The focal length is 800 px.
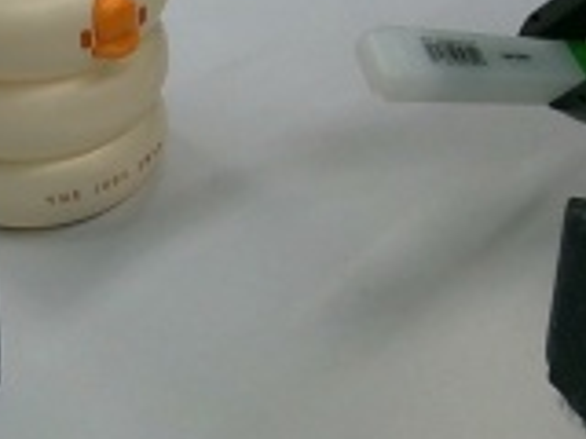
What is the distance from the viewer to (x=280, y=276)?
284 millimetres

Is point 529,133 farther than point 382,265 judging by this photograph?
Yes

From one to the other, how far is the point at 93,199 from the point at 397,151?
0.137 metres

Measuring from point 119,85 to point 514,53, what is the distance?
0.129m

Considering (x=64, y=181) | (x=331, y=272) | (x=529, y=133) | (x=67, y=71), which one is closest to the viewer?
(x=67, y=71)

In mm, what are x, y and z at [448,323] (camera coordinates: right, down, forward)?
(52, 35, 279)

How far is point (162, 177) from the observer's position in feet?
1.040

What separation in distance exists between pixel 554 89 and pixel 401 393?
0.365ft

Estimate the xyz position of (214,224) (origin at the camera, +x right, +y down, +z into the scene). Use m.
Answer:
(-0.030, 0.002, 0.300)

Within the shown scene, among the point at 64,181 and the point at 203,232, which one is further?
the point at 203,232

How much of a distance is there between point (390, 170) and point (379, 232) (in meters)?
0.039

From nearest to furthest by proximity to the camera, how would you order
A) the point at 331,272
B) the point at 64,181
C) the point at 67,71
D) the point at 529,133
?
the point at 67,71 → the point at 64,181 → the point at 331,272 → the point at 529,133

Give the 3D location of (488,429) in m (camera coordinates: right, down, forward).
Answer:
(0.058, 0.063, 0.249)

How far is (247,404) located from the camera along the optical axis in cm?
24.4

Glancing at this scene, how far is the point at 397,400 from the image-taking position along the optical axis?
25.3cm

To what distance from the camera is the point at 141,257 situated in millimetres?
282

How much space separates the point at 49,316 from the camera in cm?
25.7

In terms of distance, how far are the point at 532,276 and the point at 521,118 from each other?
0.104 meters

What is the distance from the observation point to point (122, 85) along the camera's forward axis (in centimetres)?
25.9

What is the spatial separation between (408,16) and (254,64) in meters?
0.102

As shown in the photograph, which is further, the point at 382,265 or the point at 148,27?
the point at 382,265

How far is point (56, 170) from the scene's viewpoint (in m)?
0.262

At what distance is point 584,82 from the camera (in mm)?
271
